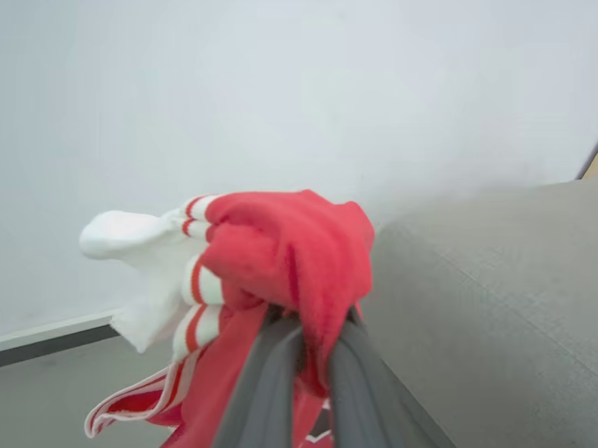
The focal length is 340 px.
Work out how far pixel 150,124 is from the camera's viewpoint. Measure in cm. Just the number.

51.7

How far is pixel 86,286 from me, looking through this camera, in cm? Just the number.

59.0

Range to the grey seat @ 552,314, in cm? Just the number.

40.9

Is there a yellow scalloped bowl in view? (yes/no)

No.

